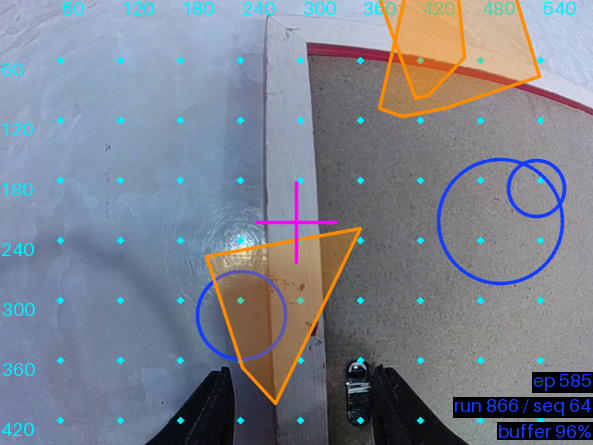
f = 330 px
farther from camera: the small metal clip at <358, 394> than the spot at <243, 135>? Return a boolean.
false

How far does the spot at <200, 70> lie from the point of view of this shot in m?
0.123 m

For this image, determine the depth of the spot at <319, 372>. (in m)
0.088 m

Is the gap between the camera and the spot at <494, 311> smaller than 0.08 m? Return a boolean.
false

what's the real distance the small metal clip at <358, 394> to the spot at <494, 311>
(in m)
0.063 m

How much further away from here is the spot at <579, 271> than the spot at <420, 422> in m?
0.058 m

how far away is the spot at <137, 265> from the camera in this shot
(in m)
0.105 m

